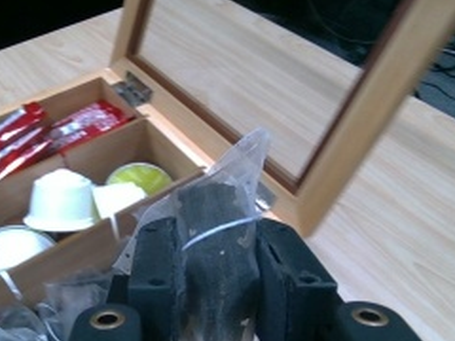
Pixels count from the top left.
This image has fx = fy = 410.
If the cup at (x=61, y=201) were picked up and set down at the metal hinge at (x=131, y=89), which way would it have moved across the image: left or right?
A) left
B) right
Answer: B
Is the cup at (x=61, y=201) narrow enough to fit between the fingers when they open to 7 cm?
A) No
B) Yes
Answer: B
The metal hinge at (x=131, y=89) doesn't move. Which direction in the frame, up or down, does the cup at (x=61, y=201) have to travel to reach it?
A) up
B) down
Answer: A
